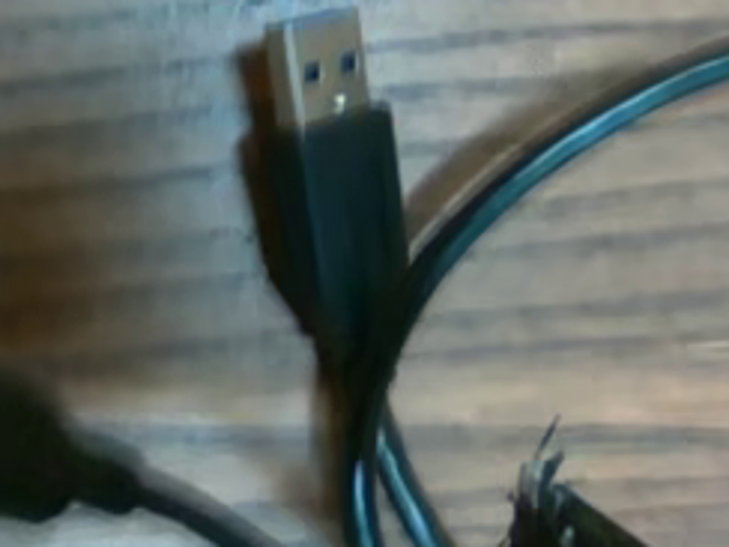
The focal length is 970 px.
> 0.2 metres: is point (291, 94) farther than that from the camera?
no
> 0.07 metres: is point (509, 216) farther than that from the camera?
yes
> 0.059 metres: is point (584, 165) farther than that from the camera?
yes
